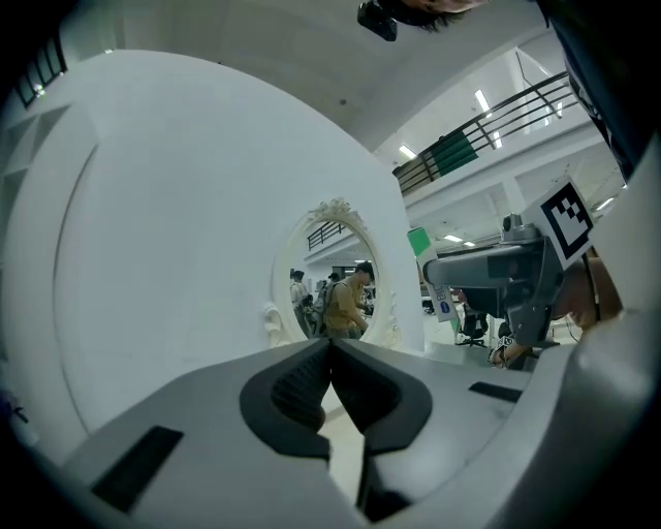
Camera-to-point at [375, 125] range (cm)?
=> approx. 254.3 cm
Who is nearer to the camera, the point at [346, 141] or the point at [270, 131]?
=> the point at [270, 131]
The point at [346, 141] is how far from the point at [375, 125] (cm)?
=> approx. 267.3 cm
